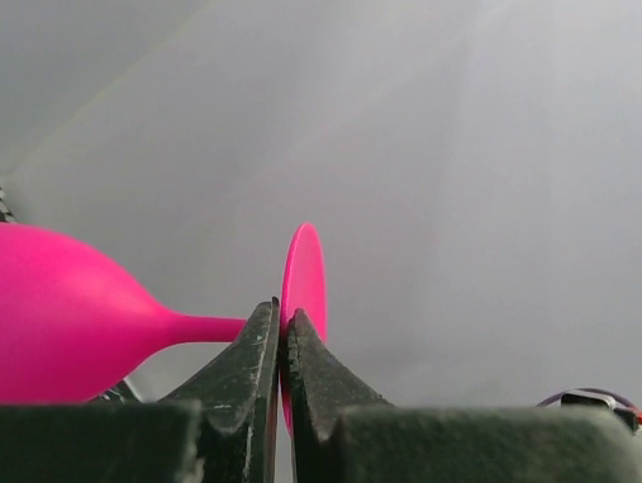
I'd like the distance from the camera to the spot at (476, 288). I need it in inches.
roughly 27.3 in
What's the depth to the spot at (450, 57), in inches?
roughly 25.2 in
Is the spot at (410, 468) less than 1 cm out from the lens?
no
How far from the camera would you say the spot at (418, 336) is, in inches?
roughly 28.4 in
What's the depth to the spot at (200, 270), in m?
roughly 0.759 m
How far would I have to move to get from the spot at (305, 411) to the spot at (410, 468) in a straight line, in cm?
roughly 4.2 cm
